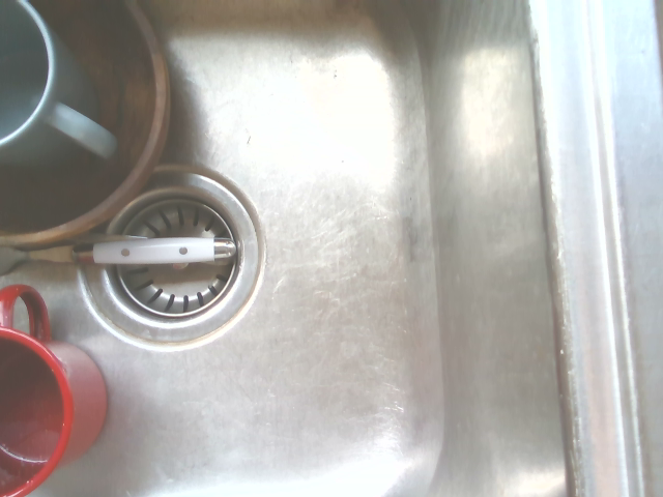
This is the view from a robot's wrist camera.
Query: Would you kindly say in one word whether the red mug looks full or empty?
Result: Empty
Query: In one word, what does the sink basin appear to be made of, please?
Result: Metal
Query: Please compute the straight-line distance between the spot at (222,224) and the white-handled utensil seen at (160,251). Give it in centimeters.
Result: 3.9
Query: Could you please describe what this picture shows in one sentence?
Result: A metal sink seen from above holds a red mug, a wooden bowl with a grey-blue mug in it, and a white-handled utensil lying across the drain.
Query: Give me the depth of the drain seen at (171,294). Give it in centimeters.
Result: 37.5
Query: Answer this for the image: the spot at (526,119) closer to the camera than the spot at (222,224)? (yes/no)
Result: yes
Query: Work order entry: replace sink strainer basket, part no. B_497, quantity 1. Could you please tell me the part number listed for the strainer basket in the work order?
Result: Part no. B_497
Query: Can you tell me whether the spot at (579,434) or the white-handled utensil seen at (160,251) is closer to the camera?
Result: spot at (579,434)
